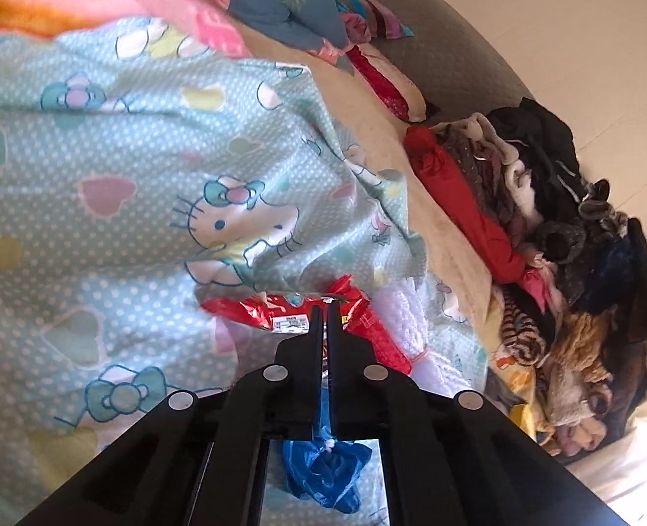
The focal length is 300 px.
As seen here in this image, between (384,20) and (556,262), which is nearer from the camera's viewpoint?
(556,262)

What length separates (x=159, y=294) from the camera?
0.13 m

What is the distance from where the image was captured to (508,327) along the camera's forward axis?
30.99 inches

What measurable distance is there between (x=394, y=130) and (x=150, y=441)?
905mm

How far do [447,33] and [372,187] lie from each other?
4.519ft

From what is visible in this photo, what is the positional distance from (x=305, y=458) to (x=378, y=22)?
1.56 m

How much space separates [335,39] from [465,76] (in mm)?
791

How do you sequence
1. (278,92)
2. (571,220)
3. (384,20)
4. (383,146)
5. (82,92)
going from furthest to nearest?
(384,20) → (571,220) → (383,146) → (278,92) → (82,92)

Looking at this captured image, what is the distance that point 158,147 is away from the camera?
0.563 ft

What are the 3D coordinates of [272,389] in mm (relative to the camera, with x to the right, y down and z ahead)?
(-13, 34, 75)

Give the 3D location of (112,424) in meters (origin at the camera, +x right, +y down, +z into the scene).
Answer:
(-0.091, 0.073, 0.093)

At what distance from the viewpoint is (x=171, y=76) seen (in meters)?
0.18

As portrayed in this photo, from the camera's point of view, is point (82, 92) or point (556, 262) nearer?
point (82, 92)

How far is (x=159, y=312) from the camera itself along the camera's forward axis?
128 millimetres

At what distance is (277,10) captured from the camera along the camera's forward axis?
47.8 cm

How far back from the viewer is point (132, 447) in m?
0.05

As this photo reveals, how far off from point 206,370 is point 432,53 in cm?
157.3

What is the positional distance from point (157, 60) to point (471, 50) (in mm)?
1511

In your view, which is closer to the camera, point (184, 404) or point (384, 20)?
point (184, 404)

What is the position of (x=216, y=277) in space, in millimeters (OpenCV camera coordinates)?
(-58, 9, 156)

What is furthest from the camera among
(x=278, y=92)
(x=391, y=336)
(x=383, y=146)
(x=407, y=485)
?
(x=383, y=146)

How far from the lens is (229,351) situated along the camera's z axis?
0.488 ft

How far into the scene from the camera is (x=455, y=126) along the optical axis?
795mm
